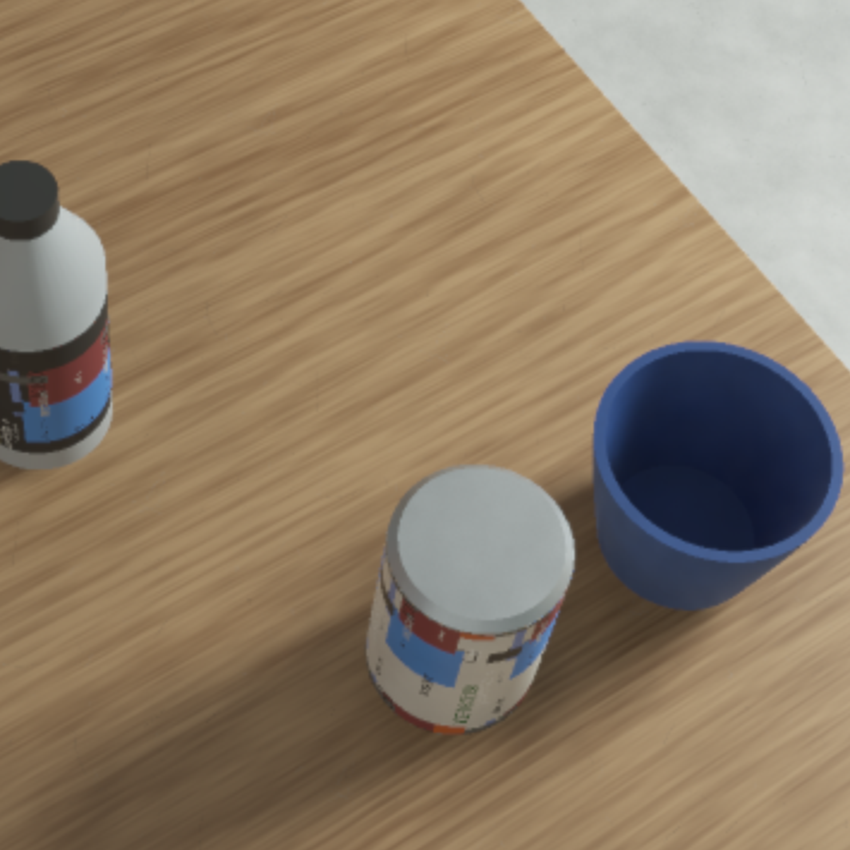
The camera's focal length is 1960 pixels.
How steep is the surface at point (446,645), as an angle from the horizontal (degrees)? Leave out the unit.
90
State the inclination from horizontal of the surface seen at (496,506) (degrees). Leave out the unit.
0
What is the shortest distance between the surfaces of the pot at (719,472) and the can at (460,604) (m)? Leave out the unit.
0.034
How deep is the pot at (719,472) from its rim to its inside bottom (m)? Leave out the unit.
0.076
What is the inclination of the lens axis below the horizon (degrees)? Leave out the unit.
59
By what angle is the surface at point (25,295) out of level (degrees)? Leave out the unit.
60
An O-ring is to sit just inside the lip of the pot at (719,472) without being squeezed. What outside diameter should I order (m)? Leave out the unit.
0.098
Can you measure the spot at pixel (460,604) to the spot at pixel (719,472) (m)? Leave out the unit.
0.209
